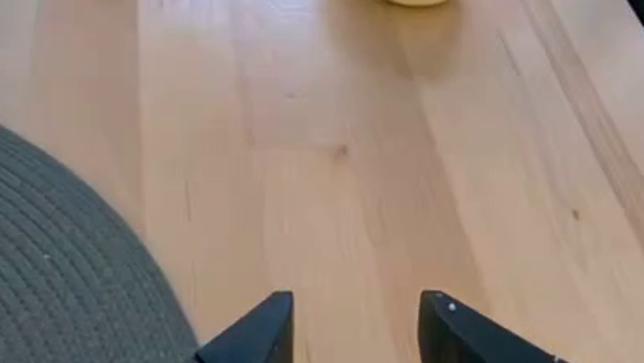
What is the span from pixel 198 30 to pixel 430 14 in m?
0.14

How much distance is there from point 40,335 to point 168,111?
0.11m

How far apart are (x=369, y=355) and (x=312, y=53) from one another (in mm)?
160

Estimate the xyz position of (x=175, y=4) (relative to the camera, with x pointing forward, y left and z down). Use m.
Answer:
(0.285, 0.077, -0.092)

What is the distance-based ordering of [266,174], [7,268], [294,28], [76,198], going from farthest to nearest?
[294,28]
[266,174]
[76,198]
[7,268]

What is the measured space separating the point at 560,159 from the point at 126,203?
22.0 cm

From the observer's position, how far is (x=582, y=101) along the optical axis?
31.5cm

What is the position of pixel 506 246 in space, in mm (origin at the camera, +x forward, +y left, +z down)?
(247, -86, 31)

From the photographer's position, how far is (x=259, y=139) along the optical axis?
0.819ft

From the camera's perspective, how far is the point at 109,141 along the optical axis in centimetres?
23.1

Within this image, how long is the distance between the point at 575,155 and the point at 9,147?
275 mm

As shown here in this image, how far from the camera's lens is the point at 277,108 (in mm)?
262

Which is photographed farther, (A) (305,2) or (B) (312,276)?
(A) (305,2)

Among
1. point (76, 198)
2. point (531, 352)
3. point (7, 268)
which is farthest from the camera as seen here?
point (76, 198)

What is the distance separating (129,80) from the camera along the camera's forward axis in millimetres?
251

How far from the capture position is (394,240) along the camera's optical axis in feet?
0.77

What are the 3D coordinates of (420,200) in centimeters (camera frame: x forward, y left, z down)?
(25.1, -4.6, 0.9)

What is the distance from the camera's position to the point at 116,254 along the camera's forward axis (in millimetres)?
203

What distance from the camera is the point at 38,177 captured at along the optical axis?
213 mm

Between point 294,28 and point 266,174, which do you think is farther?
point 294,28

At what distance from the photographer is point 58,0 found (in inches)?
10.56

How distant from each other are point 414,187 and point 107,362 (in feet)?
0.50

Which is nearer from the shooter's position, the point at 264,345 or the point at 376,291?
the point at 264,345
